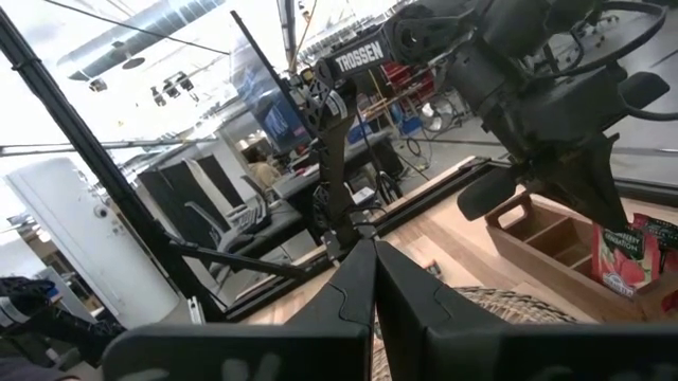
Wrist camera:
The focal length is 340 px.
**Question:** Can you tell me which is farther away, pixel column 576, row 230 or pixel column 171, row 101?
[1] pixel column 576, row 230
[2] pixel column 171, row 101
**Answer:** [2] pixel column 171, row 101

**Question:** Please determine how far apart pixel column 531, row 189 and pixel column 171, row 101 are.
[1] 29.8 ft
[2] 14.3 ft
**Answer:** [2] 14.3 ft

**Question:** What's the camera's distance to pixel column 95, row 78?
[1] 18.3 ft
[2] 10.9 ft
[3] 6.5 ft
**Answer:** [2] 10.9 ft

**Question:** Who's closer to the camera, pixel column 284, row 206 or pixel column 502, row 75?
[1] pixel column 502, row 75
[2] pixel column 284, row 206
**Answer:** [1] pixel column 502, row 75

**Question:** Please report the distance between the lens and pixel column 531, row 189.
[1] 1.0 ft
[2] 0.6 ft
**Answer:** [1] 1.0 ft

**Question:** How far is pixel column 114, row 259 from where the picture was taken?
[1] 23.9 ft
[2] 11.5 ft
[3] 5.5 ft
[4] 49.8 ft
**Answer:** [2] 11.5 ft

